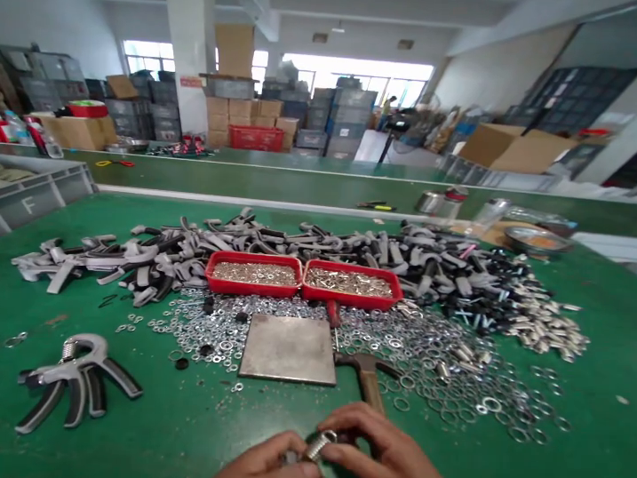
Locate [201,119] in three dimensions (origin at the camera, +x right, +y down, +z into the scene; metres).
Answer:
(-1.625, -2.175, 3.808)

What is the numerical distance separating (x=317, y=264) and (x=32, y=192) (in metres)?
0.875

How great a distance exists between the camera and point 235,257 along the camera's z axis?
0.614 meters

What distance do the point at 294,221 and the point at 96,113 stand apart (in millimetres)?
1459

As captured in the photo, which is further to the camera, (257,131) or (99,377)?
(257,131)

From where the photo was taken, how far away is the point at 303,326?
502 millimetres

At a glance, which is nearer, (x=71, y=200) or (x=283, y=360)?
(x=283, y=360)

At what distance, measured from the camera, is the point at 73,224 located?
72.6 cm

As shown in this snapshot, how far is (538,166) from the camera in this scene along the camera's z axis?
1.832 metres

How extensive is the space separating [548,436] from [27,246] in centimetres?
111.8

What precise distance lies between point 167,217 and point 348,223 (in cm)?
63.9

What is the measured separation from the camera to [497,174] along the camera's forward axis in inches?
70.84

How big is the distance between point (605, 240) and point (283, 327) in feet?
4.436

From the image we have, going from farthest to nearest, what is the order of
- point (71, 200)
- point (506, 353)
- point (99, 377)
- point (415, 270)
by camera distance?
point (71, 200) > point (415, 270) > point (506, 353) > point (99, 377)

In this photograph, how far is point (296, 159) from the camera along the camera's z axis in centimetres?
420.0

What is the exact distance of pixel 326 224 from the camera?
3.405ft

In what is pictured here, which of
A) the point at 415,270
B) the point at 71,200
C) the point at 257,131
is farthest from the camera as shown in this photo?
the point at 257,131

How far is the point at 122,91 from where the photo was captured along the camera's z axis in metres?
3.681

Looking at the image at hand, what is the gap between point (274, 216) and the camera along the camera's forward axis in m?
1.018

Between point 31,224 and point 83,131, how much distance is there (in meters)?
1.123

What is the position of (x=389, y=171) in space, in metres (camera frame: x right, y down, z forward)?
(0.604, -0.794, 2.720)

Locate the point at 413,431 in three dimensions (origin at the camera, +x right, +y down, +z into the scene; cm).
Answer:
(12.9, 35.4, 37.5)
